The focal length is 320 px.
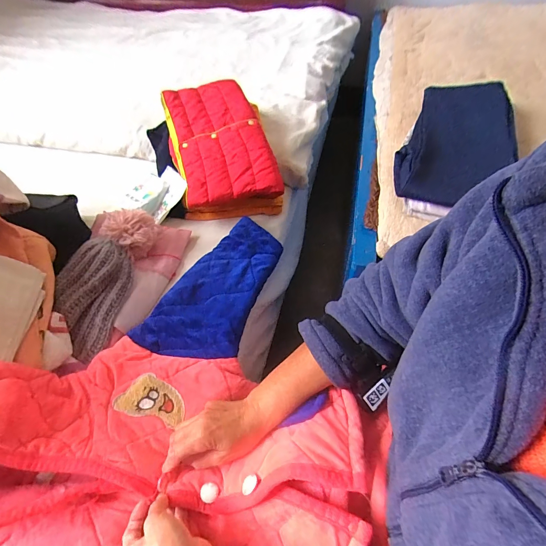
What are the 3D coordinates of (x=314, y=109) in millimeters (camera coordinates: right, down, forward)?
(121, -479, 927)

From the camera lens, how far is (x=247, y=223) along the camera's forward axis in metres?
0.664

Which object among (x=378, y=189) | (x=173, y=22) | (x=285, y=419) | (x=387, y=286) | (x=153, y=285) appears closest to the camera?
(x=387, y=286)

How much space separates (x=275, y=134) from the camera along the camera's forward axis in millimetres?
829

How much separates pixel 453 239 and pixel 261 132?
1.819ft

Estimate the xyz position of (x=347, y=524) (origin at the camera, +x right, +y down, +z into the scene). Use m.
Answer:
(0.077, 0.261, 0.329)

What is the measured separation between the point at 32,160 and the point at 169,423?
0.902 meters

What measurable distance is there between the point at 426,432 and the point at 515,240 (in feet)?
0.548

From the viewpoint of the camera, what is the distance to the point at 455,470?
187 millimetres

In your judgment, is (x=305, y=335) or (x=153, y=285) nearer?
(x=305, y=335)

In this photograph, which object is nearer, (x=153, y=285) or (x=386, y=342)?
(x=386, y=342)

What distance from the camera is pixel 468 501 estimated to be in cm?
17.4

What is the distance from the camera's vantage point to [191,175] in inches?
25.95

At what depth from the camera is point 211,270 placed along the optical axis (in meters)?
0.575

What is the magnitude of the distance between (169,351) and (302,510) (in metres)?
0.280

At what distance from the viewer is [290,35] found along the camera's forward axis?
1258 mm

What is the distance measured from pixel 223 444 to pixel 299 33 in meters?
1.471

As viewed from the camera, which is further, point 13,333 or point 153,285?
point 153,285

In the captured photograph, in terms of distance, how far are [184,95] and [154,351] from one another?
2.038 feet

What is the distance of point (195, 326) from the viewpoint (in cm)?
51.4

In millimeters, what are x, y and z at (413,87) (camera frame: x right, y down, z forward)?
(384, -506, 864)

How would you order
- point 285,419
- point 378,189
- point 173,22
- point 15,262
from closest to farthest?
point 285,419 → point 15,262 → point 378,189 → point 173,22

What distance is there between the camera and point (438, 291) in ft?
0.815
